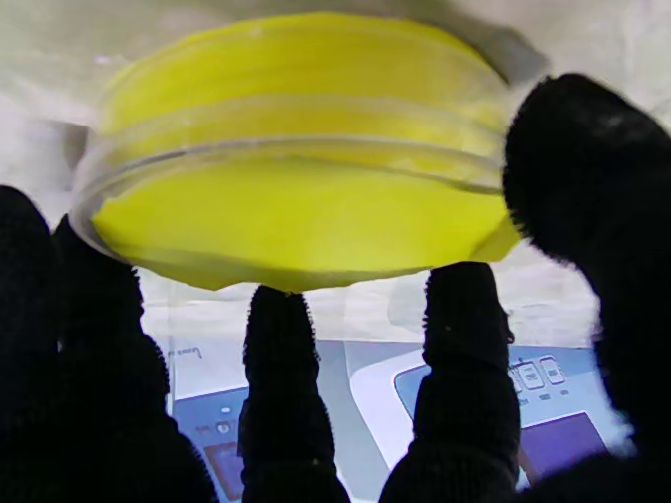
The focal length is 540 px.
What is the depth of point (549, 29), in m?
0.082
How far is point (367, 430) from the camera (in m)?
0.442
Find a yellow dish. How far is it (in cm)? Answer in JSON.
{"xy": [297, 152], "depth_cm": 7.4}
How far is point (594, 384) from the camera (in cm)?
59.2
